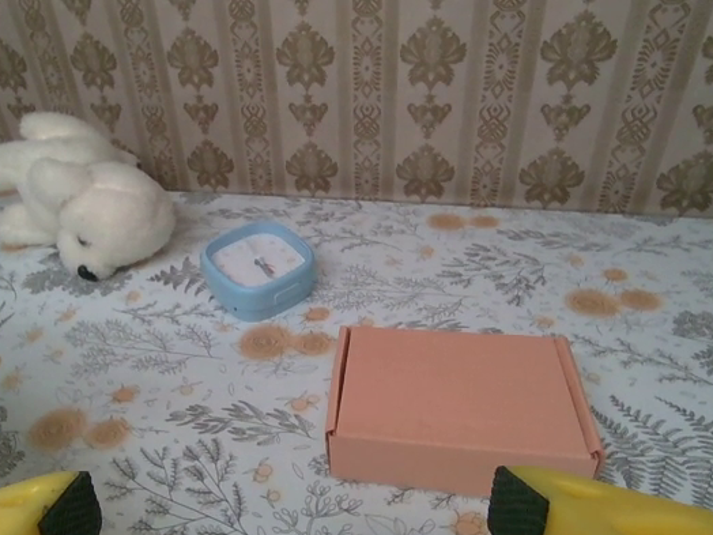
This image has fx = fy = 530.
**Question:** With the gripper at the image centre, which of its sides is less likely to bump the white plush toy near x=56, y=135, left or right?
**Answer:** Right

**Question:** Swinging the camera left or right: which one points it more at the white plush toy near x=56, y=135?
**Answer:** Left

